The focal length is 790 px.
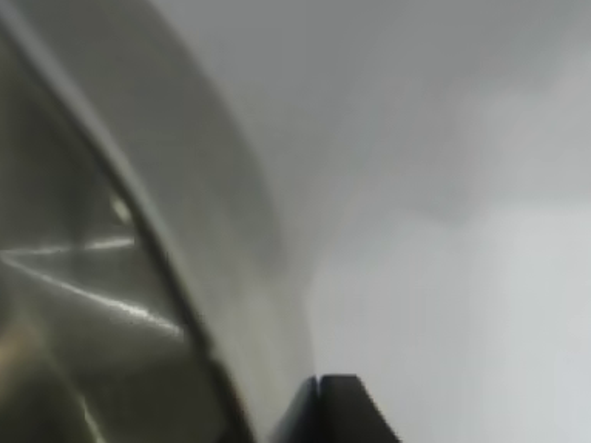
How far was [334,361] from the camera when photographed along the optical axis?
219 millimetres

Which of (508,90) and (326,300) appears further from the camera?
(326,300)

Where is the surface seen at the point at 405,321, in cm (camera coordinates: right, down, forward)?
(2.9, 2.7, 20.9)

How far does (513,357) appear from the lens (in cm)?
19.9

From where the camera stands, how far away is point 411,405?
0.21m

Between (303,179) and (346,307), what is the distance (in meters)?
0.04

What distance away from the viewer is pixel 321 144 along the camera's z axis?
20.7cm

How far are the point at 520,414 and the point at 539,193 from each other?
0.06 metres

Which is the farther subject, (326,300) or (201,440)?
(326,300)

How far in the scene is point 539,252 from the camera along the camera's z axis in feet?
0.62

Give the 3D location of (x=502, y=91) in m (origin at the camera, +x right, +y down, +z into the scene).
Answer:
(0.048, -0.030, 0.185)

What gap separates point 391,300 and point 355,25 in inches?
2.80

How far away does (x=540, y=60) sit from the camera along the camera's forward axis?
0.589ft

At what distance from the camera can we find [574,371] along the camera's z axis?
0.19 meters

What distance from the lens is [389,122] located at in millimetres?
198

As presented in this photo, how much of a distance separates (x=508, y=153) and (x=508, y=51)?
0.02m

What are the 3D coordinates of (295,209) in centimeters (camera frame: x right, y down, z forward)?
(0.0, -0.3, 21.3)

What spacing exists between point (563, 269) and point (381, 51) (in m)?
0.07

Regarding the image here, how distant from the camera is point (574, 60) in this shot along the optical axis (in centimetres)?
17.7

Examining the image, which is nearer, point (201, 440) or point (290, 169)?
point (201, 440)
